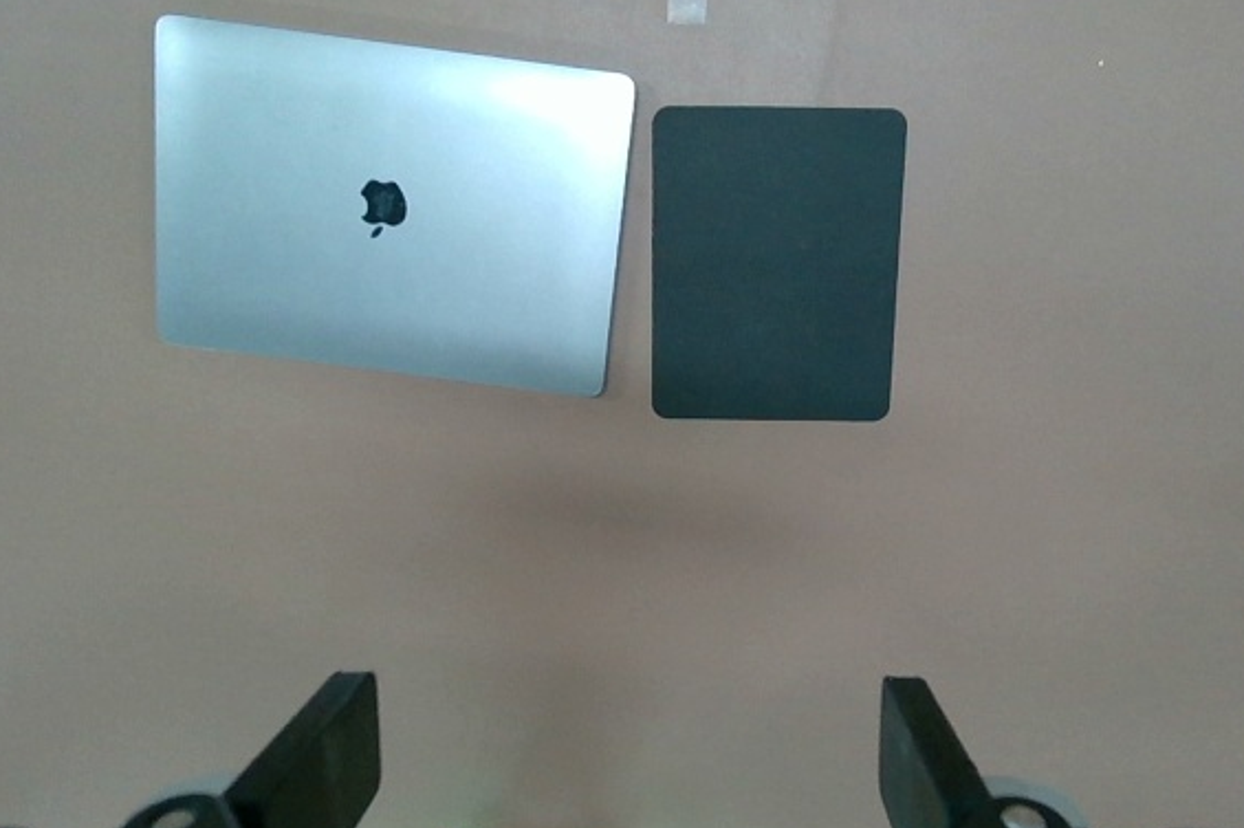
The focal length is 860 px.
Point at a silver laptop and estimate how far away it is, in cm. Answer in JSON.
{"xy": [393, 208], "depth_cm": 55.2}
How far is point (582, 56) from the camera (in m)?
0.542
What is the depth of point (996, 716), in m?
0.639
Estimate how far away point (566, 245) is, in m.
0.557
